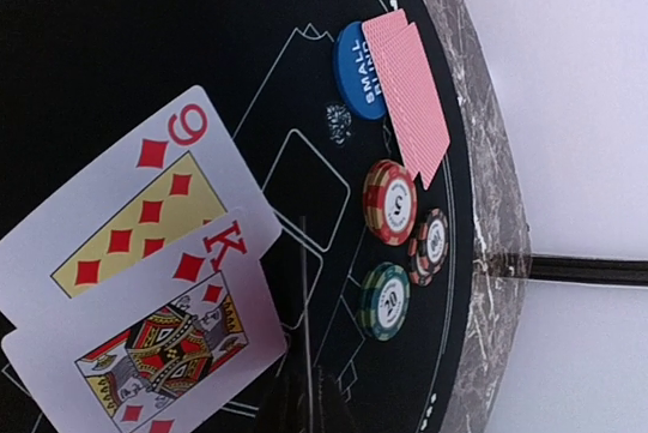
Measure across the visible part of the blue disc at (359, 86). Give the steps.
True span ≈ 4.4 cm
Opposite edges: (342, 31), (369, 119)
Span in the image = √((369 - 342)² + (119 - 31)²) = 92 px
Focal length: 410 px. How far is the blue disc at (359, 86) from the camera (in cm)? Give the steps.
Depth = focal length · true span / span in the image = 410 · 4.4 / 92 = 19.6 cm
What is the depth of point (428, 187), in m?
0.24
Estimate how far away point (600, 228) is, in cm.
47.7
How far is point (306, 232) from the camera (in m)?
0.16
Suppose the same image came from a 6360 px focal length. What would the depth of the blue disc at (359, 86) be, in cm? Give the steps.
Depth = focal length · true span / span in the image = 6360 · 4.4 / 92 = 304.2 cm
